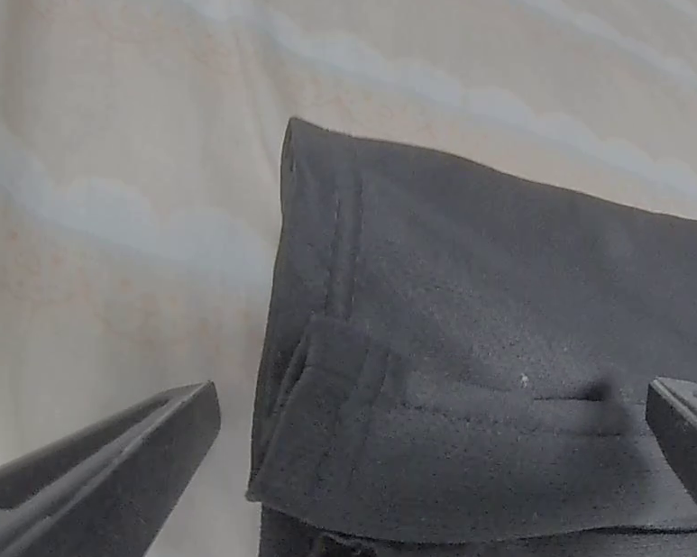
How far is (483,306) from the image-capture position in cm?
11.1

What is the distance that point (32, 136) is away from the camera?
0.107m

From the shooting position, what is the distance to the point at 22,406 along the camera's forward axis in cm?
9.2

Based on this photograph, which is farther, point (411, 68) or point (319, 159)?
point (411, 68)

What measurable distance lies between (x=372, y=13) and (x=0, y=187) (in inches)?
5.00

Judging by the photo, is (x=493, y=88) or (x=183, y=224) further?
(x=493, y=88)

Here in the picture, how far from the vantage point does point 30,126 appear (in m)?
0.107

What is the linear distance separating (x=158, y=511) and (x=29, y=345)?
0.045 metres

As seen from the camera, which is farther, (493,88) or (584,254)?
(493,88)

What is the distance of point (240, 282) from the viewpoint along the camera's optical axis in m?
0.112

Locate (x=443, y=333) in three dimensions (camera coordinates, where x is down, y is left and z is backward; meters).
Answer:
(0.013, -0.021, -0.108)

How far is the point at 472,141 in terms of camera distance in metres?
0.140

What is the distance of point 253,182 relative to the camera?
120 mm

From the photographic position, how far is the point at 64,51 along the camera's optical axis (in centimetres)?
11.6

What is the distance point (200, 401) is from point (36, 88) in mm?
92

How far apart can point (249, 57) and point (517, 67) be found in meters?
0.099

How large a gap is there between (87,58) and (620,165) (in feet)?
0.603

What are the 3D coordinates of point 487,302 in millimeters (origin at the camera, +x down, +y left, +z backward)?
(7, -33, -112)

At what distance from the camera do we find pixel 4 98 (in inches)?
4.16

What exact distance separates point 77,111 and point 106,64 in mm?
17

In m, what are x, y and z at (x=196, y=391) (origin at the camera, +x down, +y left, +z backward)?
(0.023, 0.031, -0.096)
